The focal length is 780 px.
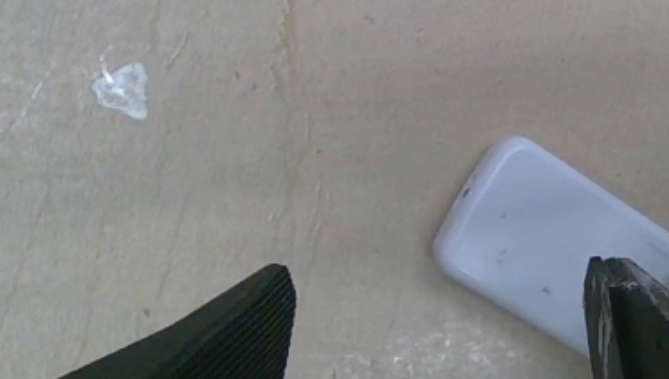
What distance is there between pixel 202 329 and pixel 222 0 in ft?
0.55

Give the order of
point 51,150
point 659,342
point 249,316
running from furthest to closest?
point 51,150 > point 249,316 > point 659,342

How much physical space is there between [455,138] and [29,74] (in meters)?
0.14

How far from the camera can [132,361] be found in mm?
104

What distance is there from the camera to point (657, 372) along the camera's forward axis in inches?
4.09

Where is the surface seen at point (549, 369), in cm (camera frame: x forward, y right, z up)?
(28.4, 8.0, -6.7)

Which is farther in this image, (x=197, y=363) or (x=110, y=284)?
(x=110, y=284)

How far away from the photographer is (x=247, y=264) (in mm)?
268

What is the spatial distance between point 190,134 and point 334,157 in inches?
1.83

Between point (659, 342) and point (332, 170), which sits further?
point (332, 170)

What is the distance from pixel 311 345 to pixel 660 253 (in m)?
0.13

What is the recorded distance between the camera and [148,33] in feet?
0.84

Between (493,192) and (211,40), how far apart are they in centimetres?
10.4

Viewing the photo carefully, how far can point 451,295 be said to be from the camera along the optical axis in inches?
10.88

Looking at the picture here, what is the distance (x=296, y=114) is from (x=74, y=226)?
0.08m

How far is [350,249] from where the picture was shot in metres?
0.27

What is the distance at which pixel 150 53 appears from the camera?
25.8 cm

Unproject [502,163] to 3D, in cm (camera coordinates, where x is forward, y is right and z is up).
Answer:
(25.6, 5.6, 0.9)

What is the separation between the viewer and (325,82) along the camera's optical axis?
264mm

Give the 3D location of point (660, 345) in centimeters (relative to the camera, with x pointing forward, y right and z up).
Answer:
(10.2, 4.5, -2.2)

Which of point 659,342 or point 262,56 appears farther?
point 262,56

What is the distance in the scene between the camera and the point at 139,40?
0.26m

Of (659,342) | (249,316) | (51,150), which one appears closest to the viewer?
(659,342)
